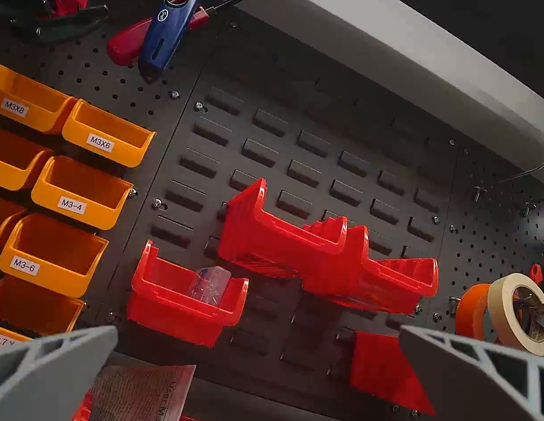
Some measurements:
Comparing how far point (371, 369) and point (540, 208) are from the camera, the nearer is point (371, 369).
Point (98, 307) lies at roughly 49.5 cm from the camera.
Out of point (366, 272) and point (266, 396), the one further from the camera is point (266, 396).
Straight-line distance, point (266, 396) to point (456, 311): 30.9 cm.
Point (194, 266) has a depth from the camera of 54.9 cm.
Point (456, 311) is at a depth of 63.3 cm.
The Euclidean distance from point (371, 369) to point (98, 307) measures 35.3 cm.
